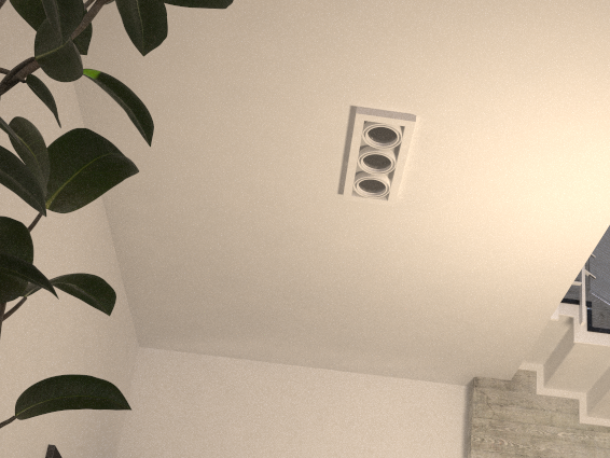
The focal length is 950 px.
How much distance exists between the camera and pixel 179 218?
16.4 ft

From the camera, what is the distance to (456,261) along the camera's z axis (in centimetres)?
504

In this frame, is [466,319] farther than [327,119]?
Yes

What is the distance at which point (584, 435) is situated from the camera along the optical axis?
606cm

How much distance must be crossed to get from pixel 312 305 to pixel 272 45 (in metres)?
2.14

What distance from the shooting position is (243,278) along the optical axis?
17.9ft

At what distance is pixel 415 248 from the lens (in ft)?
16.3

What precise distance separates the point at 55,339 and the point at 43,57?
2.99 metres

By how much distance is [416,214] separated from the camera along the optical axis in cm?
472

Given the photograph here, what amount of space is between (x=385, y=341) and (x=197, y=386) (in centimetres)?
131

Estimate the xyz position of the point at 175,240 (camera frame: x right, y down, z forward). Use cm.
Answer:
(-69, 7, 520)

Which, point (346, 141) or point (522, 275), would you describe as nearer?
point (346, 141)

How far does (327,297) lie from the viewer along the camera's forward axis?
555 cm

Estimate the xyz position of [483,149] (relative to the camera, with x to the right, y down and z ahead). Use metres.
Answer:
(0.78, -0.35, 4.22)

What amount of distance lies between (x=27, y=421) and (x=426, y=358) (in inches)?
113

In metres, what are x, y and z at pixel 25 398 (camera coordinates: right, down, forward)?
(-0.48, 0.29, 1.64)

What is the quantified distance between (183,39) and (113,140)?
0.81 metres

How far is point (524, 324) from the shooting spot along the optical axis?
18.2 feet

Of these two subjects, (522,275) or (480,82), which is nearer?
(480,82)

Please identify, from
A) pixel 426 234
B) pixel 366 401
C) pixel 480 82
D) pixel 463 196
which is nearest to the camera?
pixel 480 82

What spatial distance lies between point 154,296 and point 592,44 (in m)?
3.13

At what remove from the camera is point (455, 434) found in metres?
6.21

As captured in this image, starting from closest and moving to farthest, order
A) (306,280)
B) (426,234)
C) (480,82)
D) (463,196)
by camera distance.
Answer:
(480,82)
(463,196)
(426,234)
(306,280)
